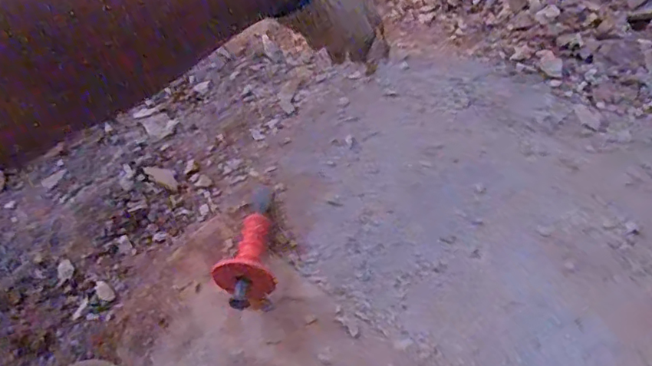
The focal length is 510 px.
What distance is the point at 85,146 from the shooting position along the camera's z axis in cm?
75.4

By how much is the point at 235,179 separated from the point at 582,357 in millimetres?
519

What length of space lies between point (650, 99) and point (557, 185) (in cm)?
24.4

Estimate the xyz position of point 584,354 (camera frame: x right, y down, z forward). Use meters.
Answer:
(0.325, 0.215, 0.637)

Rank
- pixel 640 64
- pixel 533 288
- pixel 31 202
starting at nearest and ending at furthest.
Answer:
1. pixel 533 288
2. pixel 31 202
3. pixel 640 64

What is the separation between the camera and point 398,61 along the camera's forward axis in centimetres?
84.0

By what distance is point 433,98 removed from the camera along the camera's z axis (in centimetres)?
80.8

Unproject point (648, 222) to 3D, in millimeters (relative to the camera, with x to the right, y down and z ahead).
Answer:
(460, 57, 726)

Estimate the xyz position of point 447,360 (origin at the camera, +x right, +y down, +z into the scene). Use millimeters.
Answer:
(147, 215, 615)

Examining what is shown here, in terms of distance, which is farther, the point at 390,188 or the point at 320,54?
the point at 320,54

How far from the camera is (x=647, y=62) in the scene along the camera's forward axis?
0.820 m

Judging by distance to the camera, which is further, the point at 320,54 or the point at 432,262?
the point at 320,54

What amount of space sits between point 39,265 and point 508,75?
29.92 inches

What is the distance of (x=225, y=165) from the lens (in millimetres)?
764

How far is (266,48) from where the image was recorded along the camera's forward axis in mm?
841

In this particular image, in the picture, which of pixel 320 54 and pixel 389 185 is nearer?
pixel 389 185

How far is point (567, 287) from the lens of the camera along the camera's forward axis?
0.665 m

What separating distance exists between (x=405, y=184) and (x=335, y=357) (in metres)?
0.263

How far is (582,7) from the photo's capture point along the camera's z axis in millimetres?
855

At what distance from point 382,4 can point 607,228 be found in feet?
1.705

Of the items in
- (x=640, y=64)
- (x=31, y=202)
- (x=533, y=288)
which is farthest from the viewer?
(x=640, y=64)

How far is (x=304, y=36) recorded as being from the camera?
86.6 centimetres

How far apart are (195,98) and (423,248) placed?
1.400 feet
